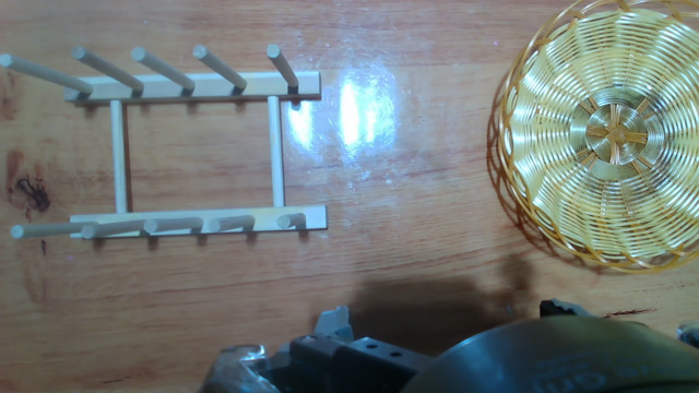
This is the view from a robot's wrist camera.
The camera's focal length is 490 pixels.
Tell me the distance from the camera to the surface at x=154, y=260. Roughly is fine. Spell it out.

Four hundred twenty-seven millimetres.

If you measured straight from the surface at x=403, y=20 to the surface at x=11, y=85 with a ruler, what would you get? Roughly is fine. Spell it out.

Three hundred forty millimetres.

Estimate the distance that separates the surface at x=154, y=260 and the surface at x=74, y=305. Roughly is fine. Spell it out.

Seventy-nine millimetres.

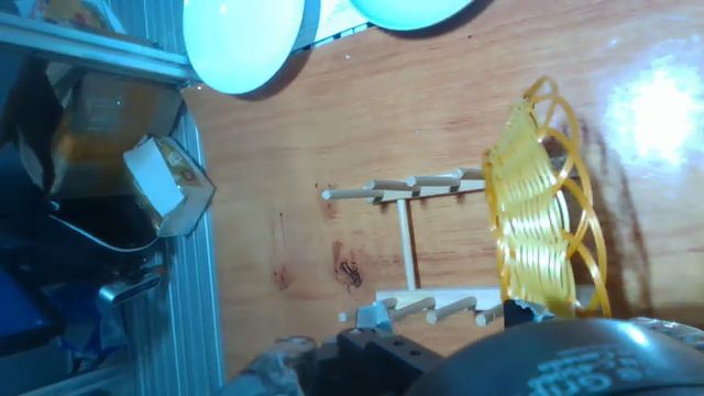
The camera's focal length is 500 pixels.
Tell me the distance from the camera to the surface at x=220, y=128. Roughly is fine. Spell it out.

Six hundred sixty-four millimetres.

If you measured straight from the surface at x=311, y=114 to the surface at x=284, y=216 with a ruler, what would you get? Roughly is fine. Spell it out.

One hundred twenty-eight millimetres.

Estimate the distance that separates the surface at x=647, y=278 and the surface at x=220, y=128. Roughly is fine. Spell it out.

Five hundred seventeen millimetres.

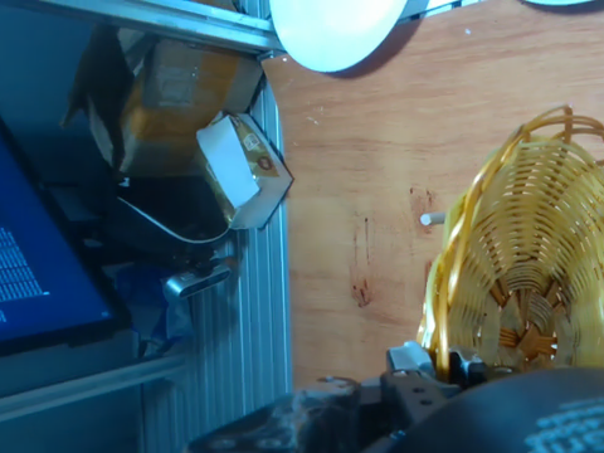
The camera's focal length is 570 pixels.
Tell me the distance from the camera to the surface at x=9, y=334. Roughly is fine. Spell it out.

Five hundred fifty millimetres.

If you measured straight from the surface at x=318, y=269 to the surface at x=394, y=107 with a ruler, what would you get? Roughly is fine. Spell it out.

Two hundred three millimetres.

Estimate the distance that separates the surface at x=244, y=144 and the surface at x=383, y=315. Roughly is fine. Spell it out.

Two hundred fifty-two millimetres.

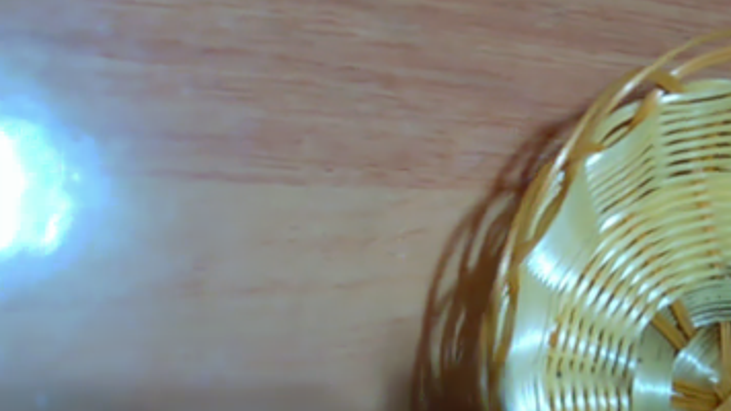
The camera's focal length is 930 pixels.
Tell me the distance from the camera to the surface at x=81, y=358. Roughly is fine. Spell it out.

Two hundred thirty-one millimetres.

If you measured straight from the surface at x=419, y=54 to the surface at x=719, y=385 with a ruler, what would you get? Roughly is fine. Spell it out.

One hundred thirty-five millimetres.

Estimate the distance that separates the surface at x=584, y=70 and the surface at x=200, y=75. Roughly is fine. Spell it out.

One hundred twenty-one millimetres.

